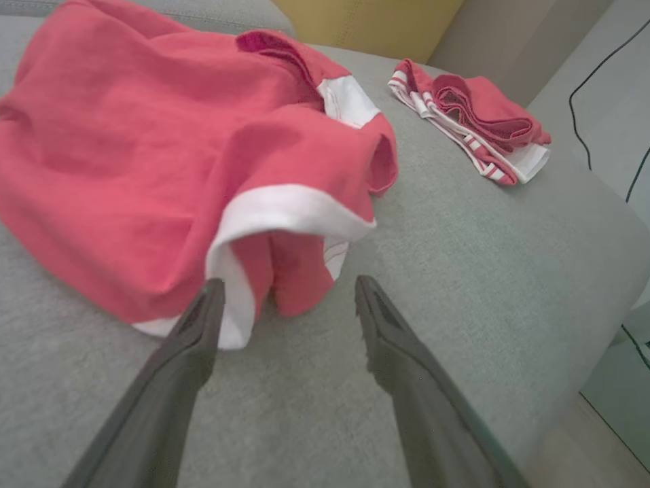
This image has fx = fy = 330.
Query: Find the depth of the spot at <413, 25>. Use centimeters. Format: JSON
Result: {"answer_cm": 69}
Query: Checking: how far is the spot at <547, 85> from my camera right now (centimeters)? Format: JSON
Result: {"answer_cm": 88}
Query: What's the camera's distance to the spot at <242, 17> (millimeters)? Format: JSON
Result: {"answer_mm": 534}
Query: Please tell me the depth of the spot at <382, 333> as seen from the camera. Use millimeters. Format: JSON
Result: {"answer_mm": 83}
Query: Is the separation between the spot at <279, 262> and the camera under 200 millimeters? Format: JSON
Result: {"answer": true}
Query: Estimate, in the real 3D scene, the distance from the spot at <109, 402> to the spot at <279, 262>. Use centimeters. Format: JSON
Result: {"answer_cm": 8}
